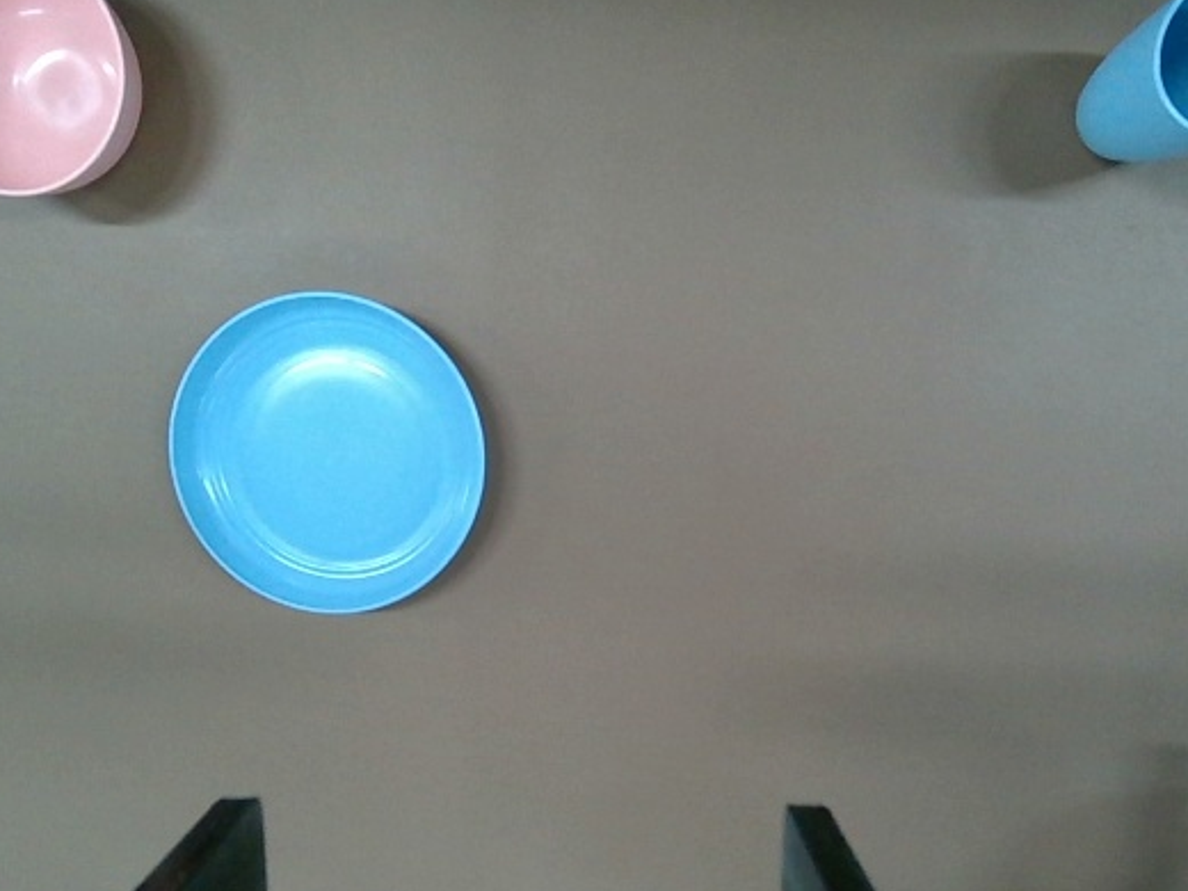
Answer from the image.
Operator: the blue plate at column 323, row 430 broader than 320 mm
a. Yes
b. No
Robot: b.
